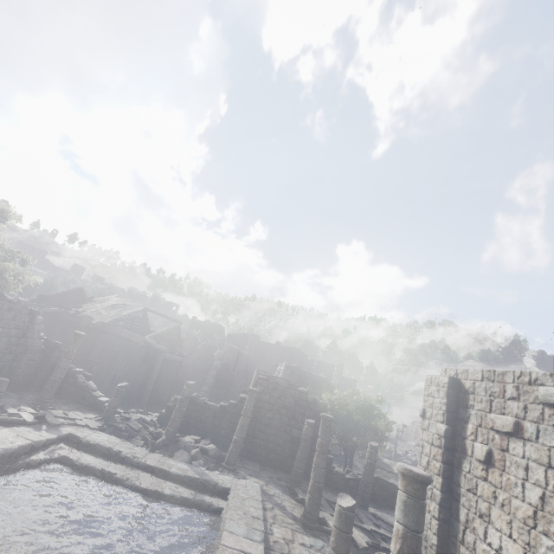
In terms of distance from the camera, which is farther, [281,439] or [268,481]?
[281,439]

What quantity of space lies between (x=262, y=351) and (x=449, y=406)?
53384 millimetres

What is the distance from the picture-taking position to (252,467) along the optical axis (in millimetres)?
15289

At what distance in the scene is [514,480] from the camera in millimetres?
6395

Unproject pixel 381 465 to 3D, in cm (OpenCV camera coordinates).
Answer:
(1367, 2468, 3631)

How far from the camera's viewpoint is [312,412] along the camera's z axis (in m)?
17.6

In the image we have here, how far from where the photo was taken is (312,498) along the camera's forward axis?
35.8ft

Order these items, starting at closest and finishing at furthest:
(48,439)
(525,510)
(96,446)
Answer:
(525,510)
(48,439)
(96,446)

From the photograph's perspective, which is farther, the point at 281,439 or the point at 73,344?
the point at 281,439

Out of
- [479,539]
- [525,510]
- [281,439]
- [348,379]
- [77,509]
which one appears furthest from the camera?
[348,379]

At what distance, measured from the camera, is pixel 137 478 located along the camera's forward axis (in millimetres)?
11062

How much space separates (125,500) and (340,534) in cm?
696

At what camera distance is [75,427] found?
1225cm

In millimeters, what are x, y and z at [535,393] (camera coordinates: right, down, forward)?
(6151, 2771, 6594)

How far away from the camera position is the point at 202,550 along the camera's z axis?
7.91m

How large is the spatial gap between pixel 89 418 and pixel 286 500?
1056 cm

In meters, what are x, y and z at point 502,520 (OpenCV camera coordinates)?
(5.19, 5.61, 6.38)

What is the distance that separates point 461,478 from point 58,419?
51.3 feet

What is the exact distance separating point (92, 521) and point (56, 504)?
1.19m

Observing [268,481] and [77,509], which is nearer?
[77,509]

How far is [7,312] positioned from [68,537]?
458 inches

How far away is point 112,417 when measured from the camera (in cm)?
1420
